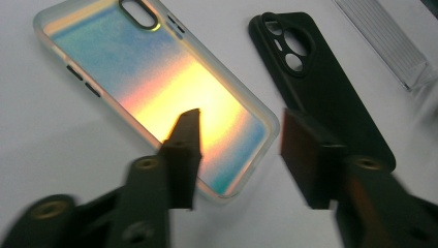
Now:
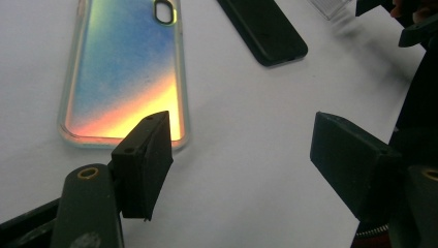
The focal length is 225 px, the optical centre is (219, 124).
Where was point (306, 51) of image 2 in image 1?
[394, 165]
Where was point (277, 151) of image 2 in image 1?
out of view
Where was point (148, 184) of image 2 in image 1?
on the gripper
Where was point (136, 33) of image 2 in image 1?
hidden
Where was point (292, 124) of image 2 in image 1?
out of view
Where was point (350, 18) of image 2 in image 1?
[435, 80]
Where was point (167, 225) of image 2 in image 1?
out of view
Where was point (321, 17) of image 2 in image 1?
[402, 88]
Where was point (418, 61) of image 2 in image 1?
out of view
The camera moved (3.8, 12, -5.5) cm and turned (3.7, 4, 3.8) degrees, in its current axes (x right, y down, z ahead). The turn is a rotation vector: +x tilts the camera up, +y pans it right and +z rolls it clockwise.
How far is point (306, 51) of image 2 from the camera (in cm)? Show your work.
Same point in image 1: (394, 165)
Lens distortion: small
With the camera's turn undone = (394, 165) rotated by (-3.7, -4, -3.8) degrees = (375, 167)
Parallax in y = 167 - 51 = 116 px
Pixels from centre = 167 - 124 = 43 px
Depth = (focal length × move down - pixels from centre × move ahead) / parallax = (225 × 12 - 43 × (-5.5)) / 116 = (2700 - (-236.5)) / 116 = 2936.5 / 116 = 25.3 cm
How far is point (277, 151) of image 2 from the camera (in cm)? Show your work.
Same point in image 1: out of view, so can't triangulate
Estimated depth ≈ 18.4 cm
